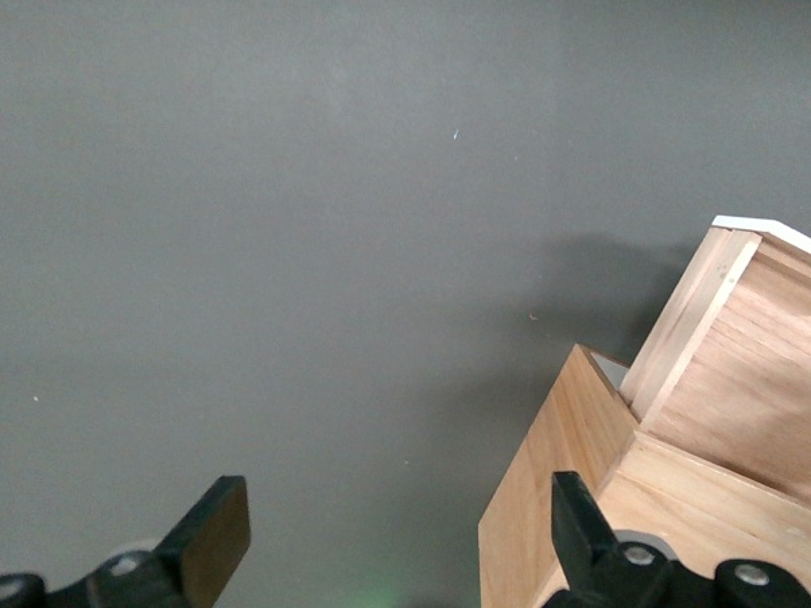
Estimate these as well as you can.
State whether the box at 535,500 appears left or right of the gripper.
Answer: right
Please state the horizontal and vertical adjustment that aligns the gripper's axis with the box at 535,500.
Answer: 105 mm to the right, 146 mm down
